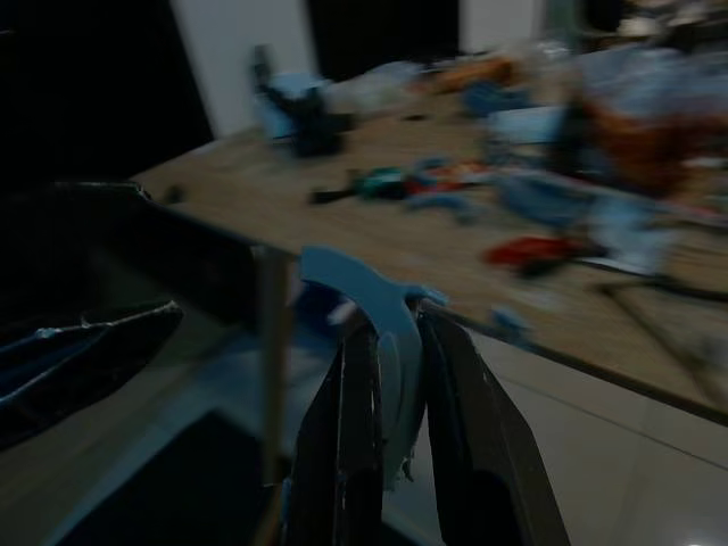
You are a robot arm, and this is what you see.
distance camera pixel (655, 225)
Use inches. About 13.1 in from the camera.
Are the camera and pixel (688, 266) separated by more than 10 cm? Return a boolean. True
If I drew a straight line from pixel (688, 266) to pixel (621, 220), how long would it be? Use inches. Around 2.5 in.
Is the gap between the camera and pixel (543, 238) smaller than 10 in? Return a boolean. False
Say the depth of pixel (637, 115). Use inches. I'd say 14.4 in.
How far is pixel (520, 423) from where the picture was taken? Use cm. 7.5 cm from the camera.
